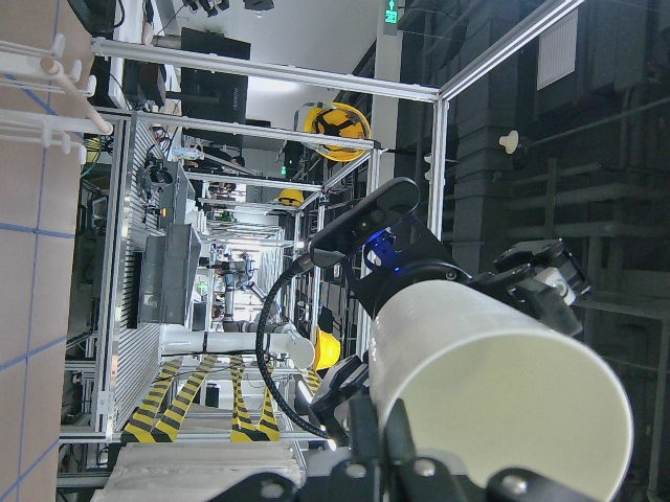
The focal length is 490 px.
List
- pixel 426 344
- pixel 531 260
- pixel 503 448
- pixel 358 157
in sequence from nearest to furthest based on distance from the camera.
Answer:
pixel 426 344 < pixel 503 448 < pixel 531 260 < pixel 358 157

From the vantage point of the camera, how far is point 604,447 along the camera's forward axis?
0.496ft

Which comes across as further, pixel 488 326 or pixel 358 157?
pixel 358 157

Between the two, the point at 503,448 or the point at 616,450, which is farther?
the point at 503,448

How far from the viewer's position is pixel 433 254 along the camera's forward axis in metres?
0.323

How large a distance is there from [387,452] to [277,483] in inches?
1.30

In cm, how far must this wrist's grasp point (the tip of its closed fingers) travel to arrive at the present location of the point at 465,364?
6.2

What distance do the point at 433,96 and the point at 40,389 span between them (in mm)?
1197

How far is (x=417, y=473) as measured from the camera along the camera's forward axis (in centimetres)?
11.1

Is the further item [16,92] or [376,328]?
[16,92]

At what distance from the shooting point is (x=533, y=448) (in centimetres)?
17.7

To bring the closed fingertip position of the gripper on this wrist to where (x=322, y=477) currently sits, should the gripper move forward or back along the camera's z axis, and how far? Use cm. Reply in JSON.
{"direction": "back", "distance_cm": 4.7}

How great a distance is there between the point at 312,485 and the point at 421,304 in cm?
8.3

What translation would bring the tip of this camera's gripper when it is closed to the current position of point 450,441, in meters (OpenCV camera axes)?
(0.033, 0.019, 0.035)

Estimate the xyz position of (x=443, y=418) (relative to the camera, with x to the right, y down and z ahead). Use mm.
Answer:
(44, 69, 201)

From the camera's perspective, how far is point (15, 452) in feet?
2.969

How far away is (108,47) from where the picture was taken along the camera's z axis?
3.866 ft

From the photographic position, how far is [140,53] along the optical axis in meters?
1.197

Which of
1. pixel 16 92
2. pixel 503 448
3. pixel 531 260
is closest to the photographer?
pixel 503 448

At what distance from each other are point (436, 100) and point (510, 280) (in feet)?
4.036

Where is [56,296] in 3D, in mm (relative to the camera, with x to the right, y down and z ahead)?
(-624, 97, 1074)

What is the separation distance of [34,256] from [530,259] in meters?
0.979

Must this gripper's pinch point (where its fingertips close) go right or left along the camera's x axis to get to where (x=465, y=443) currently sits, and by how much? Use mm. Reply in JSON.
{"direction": "right", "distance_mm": 38}

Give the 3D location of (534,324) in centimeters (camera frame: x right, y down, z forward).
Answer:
(5.6, 2.1, 13.9)

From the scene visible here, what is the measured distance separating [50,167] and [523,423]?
1.079m

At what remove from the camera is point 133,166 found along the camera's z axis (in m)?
1.795

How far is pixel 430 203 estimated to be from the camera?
1.369m
